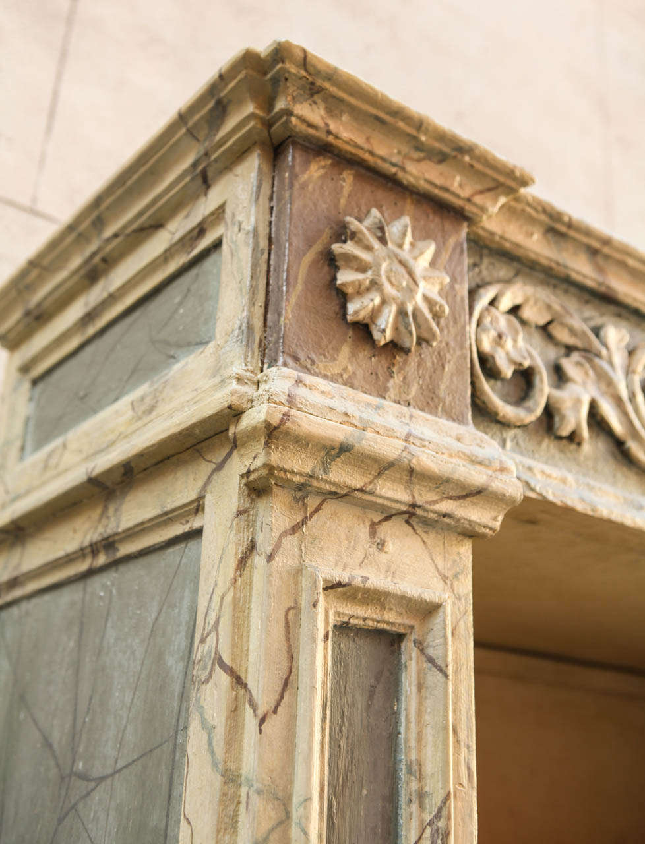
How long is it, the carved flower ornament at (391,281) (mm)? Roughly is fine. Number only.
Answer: 90
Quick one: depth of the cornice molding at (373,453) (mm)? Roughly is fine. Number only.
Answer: 736
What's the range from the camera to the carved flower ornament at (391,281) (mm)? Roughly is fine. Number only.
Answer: 799
